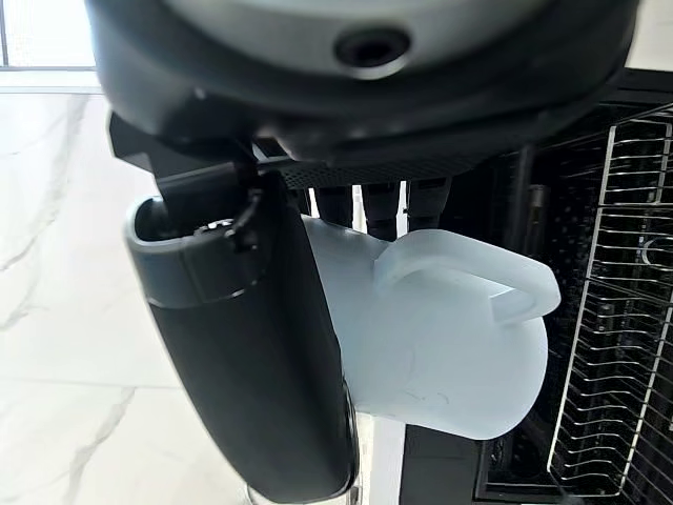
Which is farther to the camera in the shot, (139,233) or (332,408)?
(332,408)

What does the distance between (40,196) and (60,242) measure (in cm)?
12.2

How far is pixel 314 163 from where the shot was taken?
0.250 feet

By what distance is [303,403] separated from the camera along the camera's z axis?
0.238 ft

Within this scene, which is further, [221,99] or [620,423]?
[620,423]

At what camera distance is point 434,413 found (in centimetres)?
12.2

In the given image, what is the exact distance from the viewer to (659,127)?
1.054 ft

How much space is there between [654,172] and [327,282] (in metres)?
0.419

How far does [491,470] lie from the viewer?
0.423 m

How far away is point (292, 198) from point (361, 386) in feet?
0.242

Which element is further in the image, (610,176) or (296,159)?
(610,176)

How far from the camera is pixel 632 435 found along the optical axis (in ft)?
1.283

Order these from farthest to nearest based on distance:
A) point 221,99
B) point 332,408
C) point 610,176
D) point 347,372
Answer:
point 610,176, point 347,372, point 332,408, point 221,99

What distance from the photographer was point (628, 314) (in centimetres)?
37.0

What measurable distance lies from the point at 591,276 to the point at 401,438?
0.964 ft

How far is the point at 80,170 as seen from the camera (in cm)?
78.1

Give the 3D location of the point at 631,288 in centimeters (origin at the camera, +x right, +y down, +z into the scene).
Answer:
(34.2, 2.7, 36.3)

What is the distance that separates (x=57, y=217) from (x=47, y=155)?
151 millimetres

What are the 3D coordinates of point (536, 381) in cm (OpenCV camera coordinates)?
(7.7, 4.4, 12.0)

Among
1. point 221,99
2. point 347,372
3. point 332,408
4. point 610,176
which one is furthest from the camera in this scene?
point 610,176

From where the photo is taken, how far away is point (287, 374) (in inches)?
2.70

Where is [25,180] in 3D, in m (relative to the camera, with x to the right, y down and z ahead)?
(-0.768, -0.211, 0.796)

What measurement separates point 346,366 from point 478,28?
97mm
